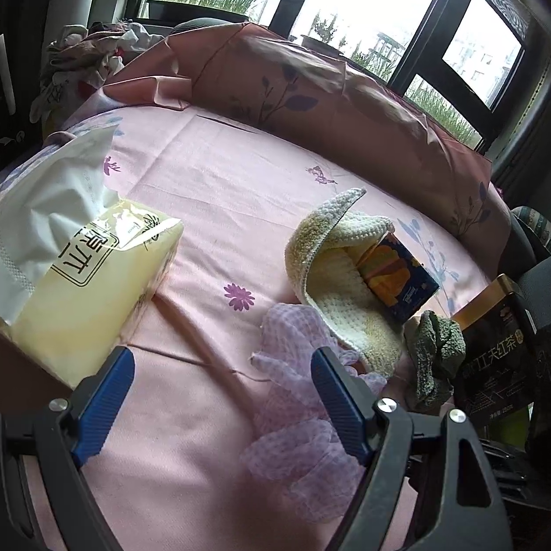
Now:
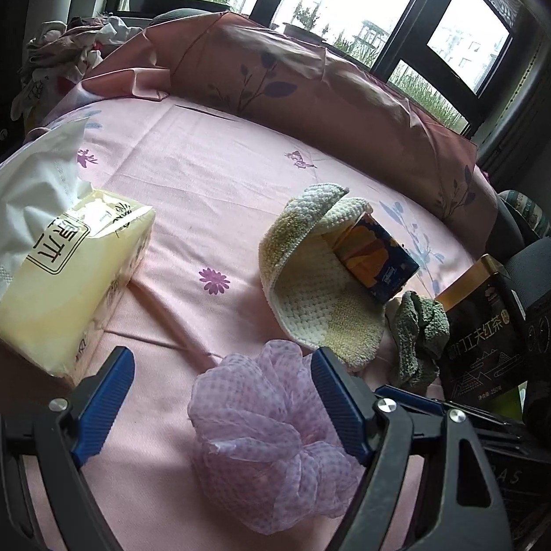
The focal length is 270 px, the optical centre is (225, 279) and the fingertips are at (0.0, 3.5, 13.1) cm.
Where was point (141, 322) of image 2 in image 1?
[165, 337]
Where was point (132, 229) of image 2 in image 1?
[161, 242]
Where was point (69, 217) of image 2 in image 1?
[97, 227]
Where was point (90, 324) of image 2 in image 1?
[116, 339]
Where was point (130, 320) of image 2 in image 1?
[154, 334]
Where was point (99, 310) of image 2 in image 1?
[126, 324]
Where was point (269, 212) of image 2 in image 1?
[292, 228]
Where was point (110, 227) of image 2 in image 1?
[138, 239]
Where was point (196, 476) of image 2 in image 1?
[214, 492]
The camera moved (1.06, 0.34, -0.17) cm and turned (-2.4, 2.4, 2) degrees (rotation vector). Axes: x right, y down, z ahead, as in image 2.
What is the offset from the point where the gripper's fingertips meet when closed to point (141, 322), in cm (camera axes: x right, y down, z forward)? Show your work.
Same point in image 1: (165, 337)
Lens distortion: too large to triangulate
Depth by eye ≈ 17.3 cm
Right of the camera ≈ -5.6 cm
Down from the camera ≈ 2.9 cm
From the fingertips = (right, down, depth) − fingertips = (-5.6, 2.9, 17.3) − (0.0, 3.5, 13.1) = (-5.6, -0.6, 4.2) cm
Between the fingers? no
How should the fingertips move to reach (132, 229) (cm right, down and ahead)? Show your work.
Same point in image 1: (161, 242)
Lens distortion: too large to triangulate
Depth by eye ≈ 15.2 cm
Right of the camera ≈ -5.5 cm
Down from the camera ≈ -3.0 cm
From the fingertips = (right, down, depth) − fingertips = (-5.5, -3.0, 15.2) − (0.0, 3.5, 13.1) = (-5.5, -6.5, 2.1) cm
Between the fingers? no
